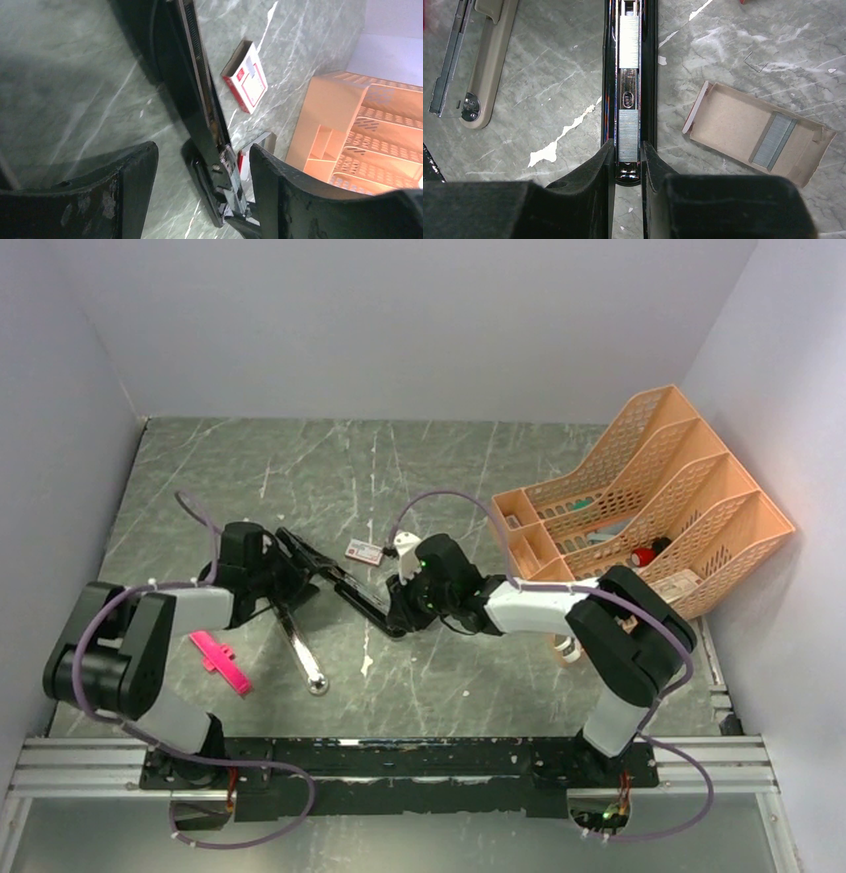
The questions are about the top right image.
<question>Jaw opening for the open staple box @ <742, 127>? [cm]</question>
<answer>approximately 4.3 cm</answer>
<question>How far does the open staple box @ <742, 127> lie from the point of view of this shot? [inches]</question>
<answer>approximately 5.7 in</answer>
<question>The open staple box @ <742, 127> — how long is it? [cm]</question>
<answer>approximately 8.4 cm</answer>
